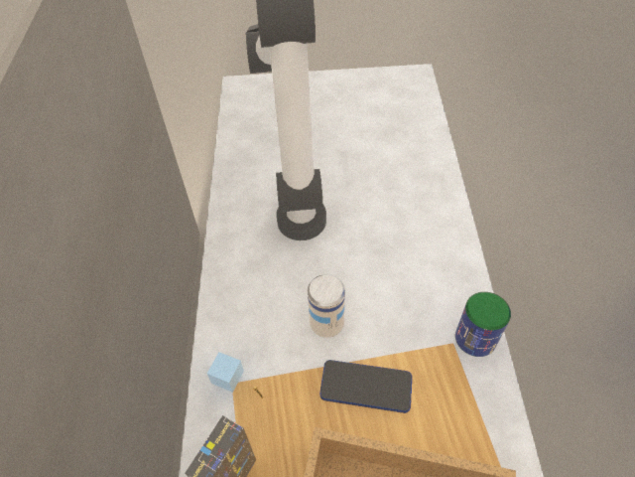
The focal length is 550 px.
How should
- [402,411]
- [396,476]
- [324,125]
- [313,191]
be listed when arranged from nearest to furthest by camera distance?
[396,476] → [402,411] → [313,191] → [324,125]

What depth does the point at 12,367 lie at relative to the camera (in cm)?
77.7

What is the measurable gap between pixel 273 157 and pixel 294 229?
10.22 inches

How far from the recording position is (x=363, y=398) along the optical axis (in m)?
0.95

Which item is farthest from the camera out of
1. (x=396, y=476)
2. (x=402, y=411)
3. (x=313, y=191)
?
(x=313, y=191)

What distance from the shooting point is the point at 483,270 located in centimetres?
111.8

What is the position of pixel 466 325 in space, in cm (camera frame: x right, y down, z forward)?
(25.4, 14.8, 95.3)

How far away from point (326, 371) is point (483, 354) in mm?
280

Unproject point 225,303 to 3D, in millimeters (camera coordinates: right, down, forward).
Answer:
(-183, 130, 1084)

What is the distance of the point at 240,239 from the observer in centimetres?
118.0

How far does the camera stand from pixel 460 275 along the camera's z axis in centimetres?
111.2

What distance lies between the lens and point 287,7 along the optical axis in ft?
2.79

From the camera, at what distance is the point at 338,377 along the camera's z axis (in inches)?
38.51

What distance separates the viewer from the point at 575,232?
2077mm

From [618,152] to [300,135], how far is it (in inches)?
72.03

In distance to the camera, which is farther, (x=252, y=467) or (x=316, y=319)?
(x=316, y=319)

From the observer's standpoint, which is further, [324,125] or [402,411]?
[324,125]

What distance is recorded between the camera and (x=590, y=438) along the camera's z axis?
63.99 inches

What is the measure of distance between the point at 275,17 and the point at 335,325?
1.749ft

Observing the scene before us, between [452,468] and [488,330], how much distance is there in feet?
0.74

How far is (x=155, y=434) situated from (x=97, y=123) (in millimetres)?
824

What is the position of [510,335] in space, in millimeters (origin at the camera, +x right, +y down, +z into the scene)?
(628, 316, 1828)
